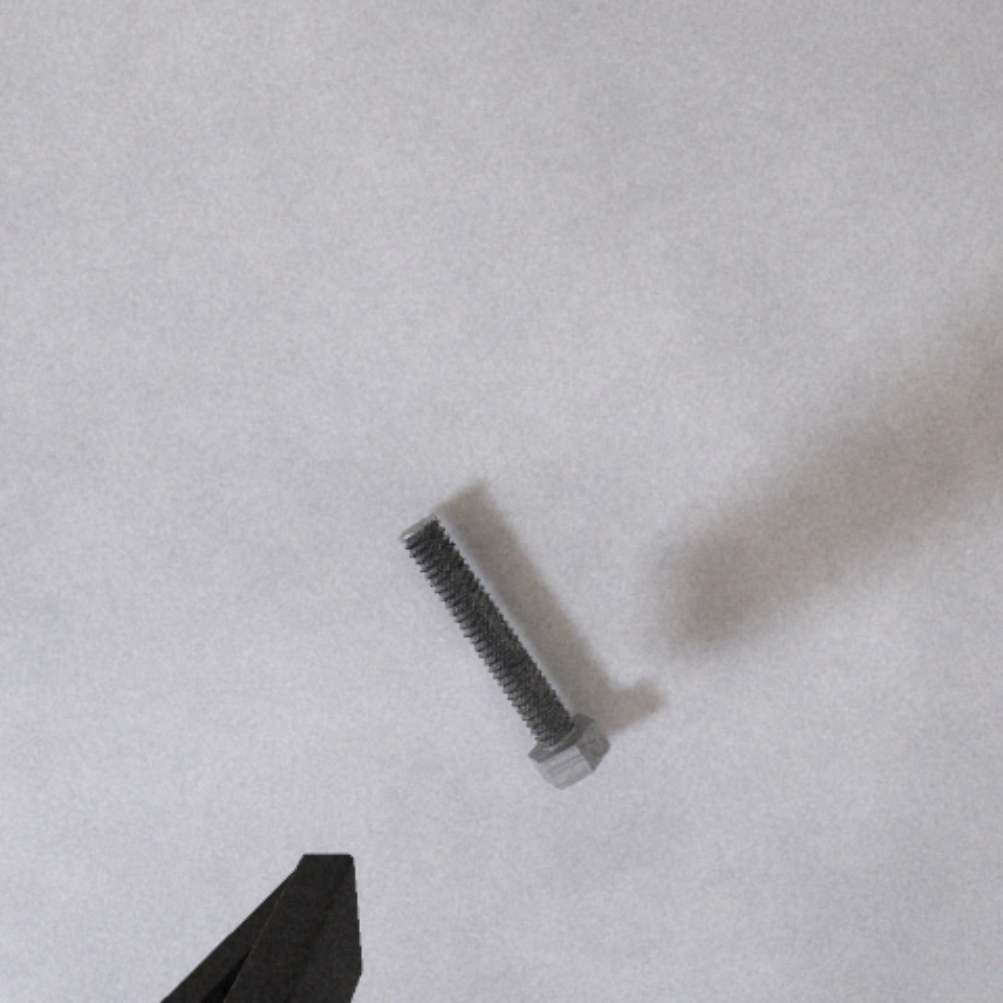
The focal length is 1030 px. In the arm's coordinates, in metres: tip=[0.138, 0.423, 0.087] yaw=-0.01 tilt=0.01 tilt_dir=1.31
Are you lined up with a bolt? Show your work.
Bolt: pixel (508, 659)
Going straight down, the gripper lands at: (708, 752)
Gap right in the picture ≈ -0.027 m
Gap up in the picture ≈ 0.017 m
Picture right, in the arm's axes = (cos(yaw), sin(yaw)) = (cos(-0.01), sin(-0.01)) = (1.000, -0.010)
Picture up, in the arm's axes = (-sin(yaw), cos(yaw)) = (0.010, 1.000)
Move = gap right · picture right + gap up · picture up = -0.027 · (1.000, -0.010) + 0.017 · (0.010, 1.000) = (-0.027, 0.017) m
Goal = tip + move = (0.138, 0.423) + (-0.027, 0.017) = (0.111, 0.440) m
Length of the move = √((-0.027)² + 0.017²) = 0.032 m
Lined up (within 0.02 m)? 0.032 ≥ 0.02, so no
